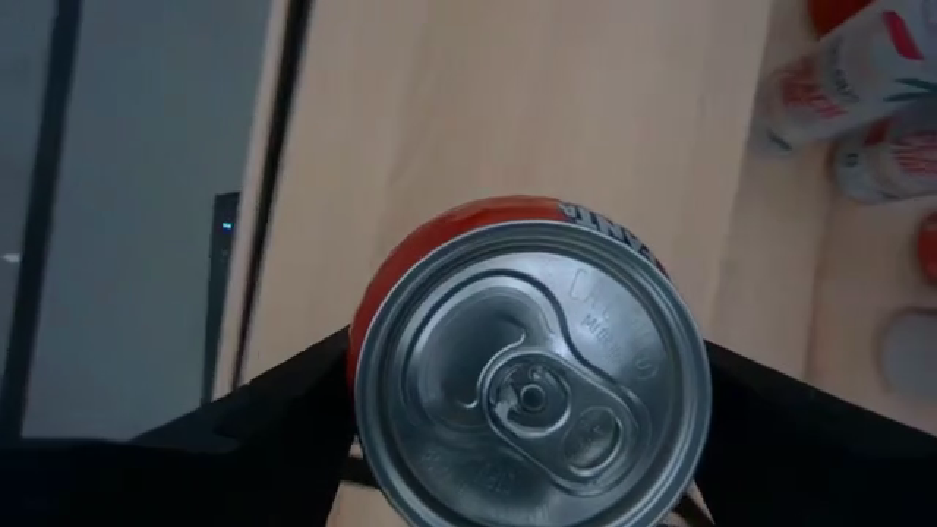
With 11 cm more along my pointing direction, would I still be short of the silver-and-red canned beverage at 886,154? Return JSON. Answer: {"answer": true}
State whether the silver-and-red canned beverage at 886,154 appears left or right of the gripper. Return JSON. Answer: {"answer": "right"}
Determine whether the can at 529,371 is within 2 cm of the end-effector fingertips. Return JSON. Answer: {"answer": false}
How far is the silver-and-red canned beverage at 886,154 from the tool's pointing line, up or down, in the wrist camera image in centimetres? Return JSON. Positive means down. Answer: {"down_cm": -2.3}
